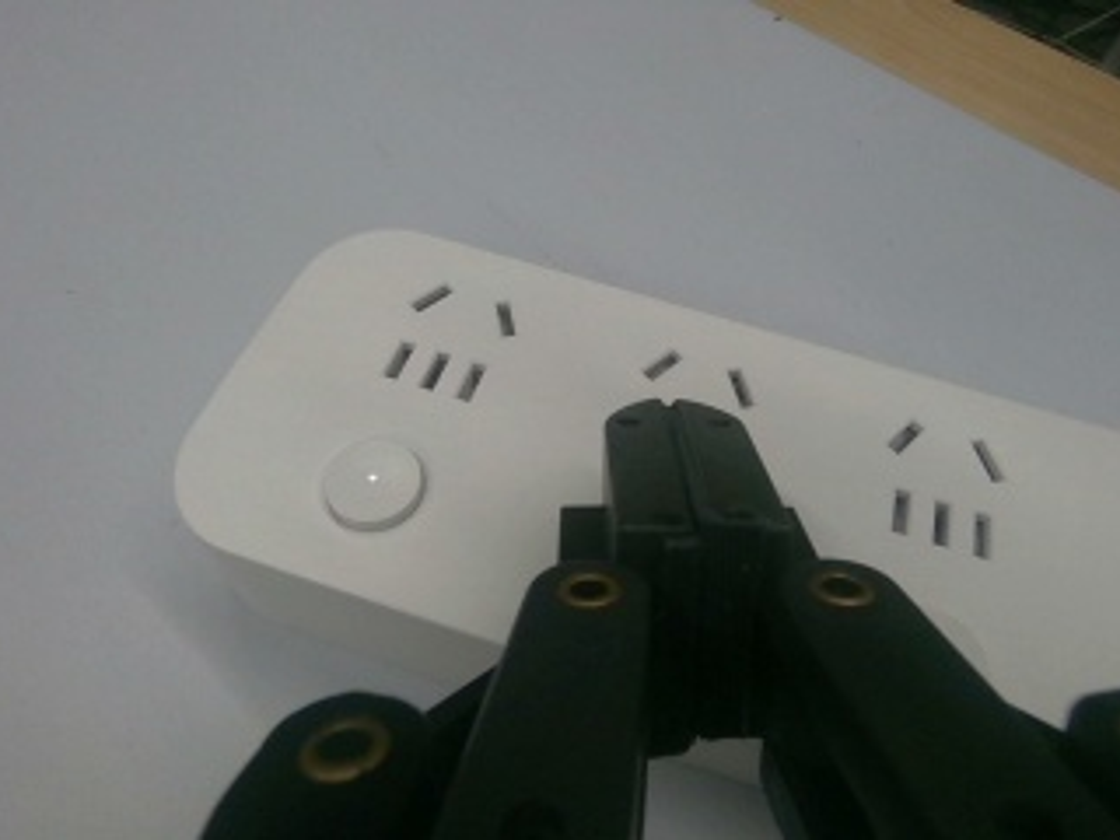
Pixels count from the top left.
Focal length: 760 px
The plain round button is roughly 0.014 metres across.
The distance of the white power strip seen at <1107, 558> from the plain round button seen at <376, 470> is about 0.112 metres.
